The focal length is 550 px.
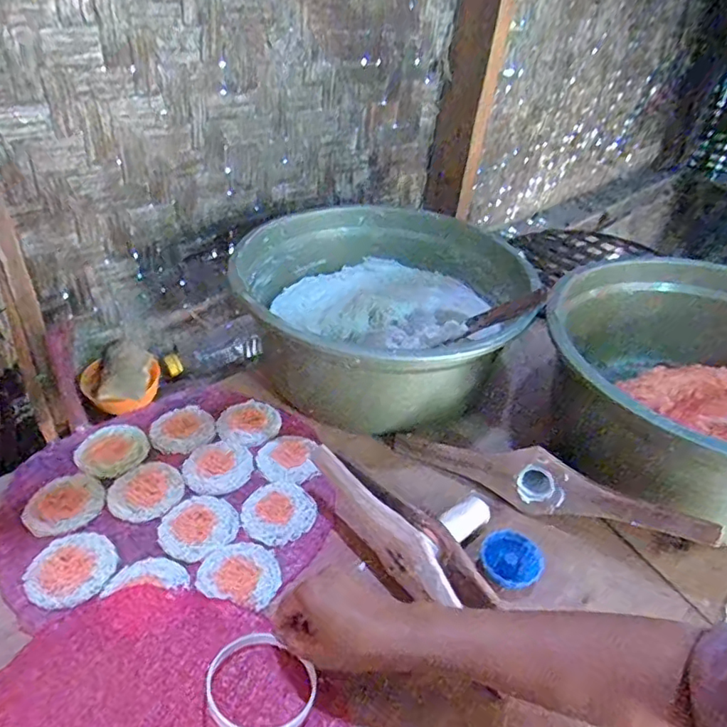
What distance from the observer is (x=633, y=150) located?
5.841 ft

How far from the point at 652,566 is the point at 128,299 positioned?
0.794m

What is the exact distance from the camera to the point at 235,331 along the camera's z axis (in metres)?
0.962

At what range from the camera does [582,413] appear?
1.976ft

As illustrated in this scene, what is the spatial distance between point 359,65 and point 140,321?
552 millimetres

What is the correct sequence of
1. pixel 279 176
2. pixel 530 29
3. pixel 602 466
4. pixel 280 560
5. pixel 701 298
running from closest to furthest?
pixel 280 560 → pixel 602 466 → pixel 701 298 → pixel 279 176 → pixel 530 29

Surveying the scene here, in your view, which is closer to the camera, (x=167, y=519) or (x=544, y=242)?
(x=167, y=519)

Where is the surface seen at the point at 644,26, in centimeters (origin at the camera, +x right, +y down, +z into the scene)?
(64.1, -76.7, 125.4)

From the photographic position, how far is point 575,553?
602 mm

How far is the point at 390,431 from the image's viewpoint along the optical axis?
727 millimetres

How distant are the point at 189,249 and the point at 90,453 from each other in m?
0.373

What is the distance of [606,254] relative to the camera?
1.226 metres

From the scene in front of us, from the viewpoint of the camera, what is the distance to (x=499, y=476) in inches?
25.72

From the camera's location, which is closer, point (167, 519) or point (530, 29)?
point (167, 519)

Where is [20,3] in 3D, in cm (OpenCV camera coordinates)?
(-36.5, -38.2, 58.5)

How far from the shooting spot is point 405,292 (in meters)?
0.904

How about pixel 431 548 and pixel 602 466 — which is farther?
pixel 602 466

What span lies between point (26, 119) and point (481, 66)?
0.752 m

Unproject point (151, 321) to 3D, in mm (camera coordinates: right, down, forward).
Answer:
(-345, -68, 897)

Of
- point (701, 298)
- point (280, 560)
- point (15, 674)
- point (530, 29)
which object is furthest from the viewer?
point (530, 29)

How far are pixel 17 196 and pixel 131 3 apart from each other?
26.9cm

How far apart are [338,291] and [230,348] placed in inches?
8.79

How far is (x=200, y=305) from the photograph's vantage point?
945 mm
